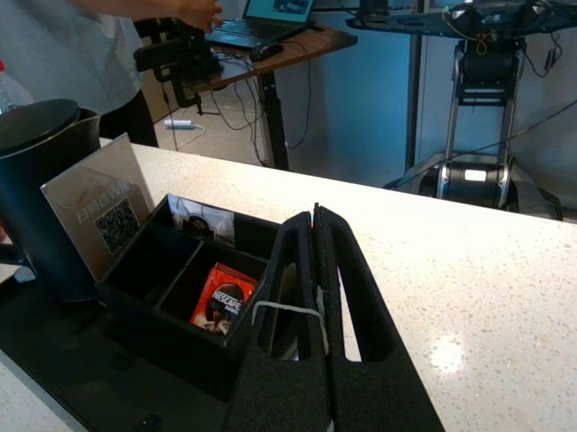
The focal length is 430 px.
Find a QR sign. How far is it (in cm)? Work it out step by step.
Location: (117, 225)
Opposite edges: (102, 238), (134, 214)
Apparent size = √((134 - 102)² + (238 - 214)²) = 40 px
Physical size ≈ 4.1 cm
Depth = focal length · physical size / apparent size = 430 · 4.1 / 40 = 44.1 cm
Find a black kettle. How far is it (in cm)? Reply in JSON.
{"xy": [13, 153], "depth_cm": 37.8}
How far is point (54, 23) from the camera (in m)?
0.921
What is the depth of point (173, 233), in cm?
42.9
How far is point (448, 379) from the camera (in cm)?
35.2
